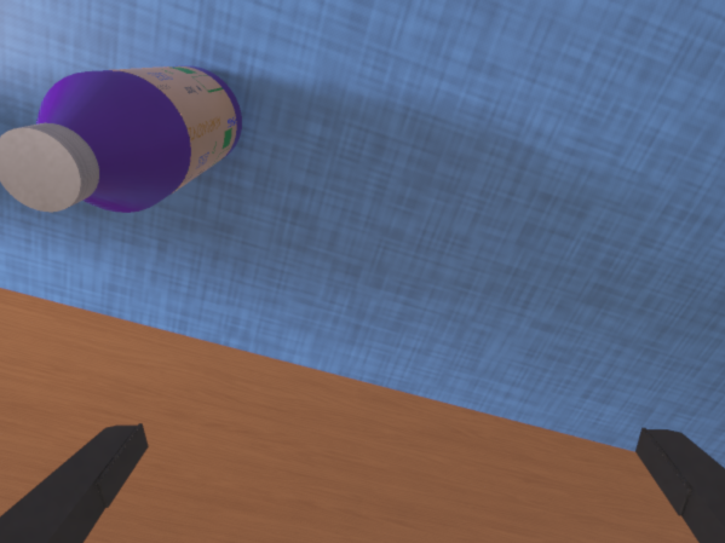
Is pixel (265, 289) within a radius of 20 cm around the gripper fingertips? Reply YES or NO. NO.
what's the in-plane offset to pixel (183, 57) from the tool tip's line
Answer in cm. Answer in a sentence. Centering the claw on pixel (183, 57) means moving it 13.3 cm left and 8.6 cm up.
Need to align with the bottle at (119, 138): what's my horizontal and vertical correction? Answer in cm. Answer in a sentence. Getting the TCP in line with the bottle at (119, 138) takes 11.0 cm left and 5.0 cm up.
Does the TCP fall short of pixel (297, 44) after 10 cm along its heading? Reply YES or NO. YES.
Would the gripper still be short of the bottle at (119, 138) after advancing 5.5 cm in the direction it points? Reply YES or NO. YES.
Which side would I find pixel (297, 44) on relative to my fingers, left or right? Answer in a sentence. Relative to the gripper, pixel (297, 44) is on the left.
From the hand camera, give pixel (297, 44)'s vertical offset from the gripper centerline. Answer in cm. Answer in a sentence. The up/down move of the end effector in its own frame that lines it up with pixel (297, 44) is 9.4 cm up.
